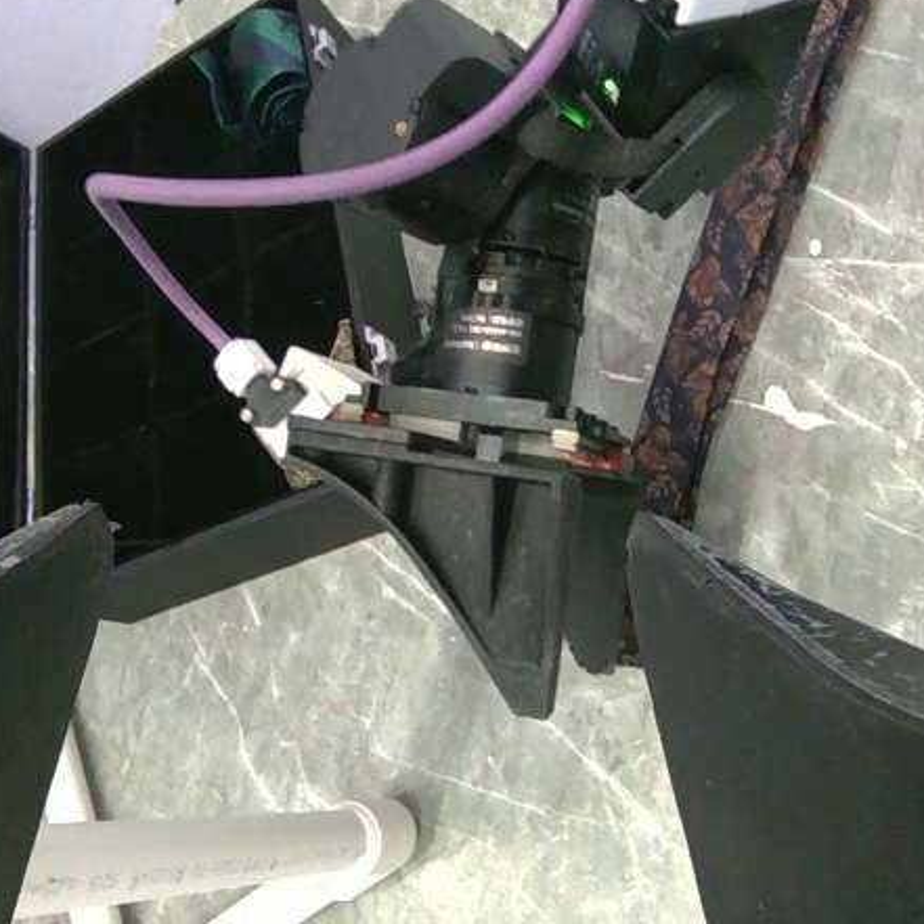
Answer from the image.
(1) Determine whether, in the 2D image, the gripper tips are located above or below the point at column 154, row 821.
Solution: Above.
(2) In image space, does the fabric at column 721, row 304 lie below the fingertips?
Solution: No.
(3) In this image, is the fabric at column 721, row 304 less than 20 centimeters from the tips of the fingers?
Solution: No.
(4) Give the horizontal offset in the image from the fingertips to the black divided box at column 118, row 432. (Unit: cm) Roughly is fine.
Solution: Left by 17 centimeters.
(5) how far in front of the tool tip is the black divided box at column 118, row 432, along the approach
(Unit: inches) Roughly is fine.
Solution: 10 inches.
